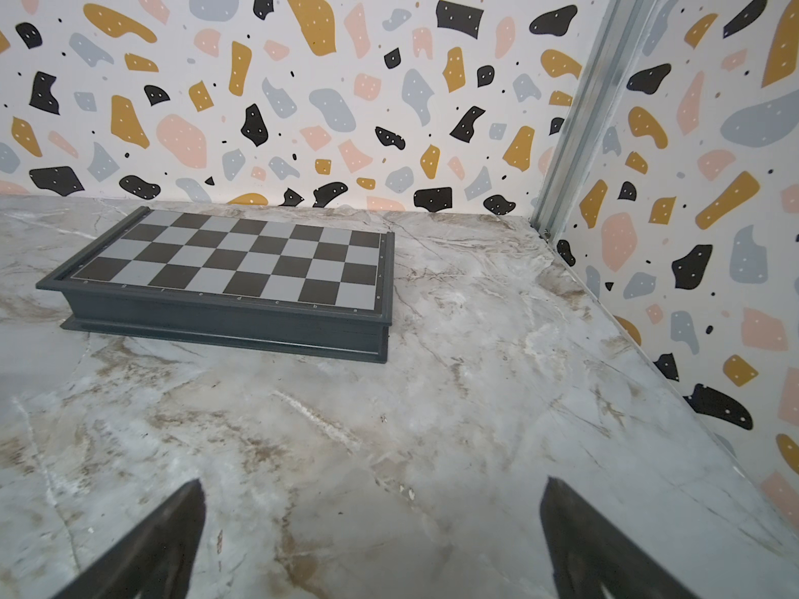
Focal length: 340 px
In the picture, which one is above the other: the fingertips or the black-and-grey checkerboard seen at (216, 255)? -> the black-and-grey checkerboard seen at (216, 255)
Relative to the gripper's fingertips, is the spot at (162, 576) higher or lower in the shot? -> lower
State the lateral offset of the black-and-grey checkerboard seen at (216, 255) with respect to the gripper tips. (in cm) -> 13.1 cm left
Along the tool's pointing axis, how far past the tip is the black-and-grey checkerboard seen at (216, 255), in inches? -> 8.0 in
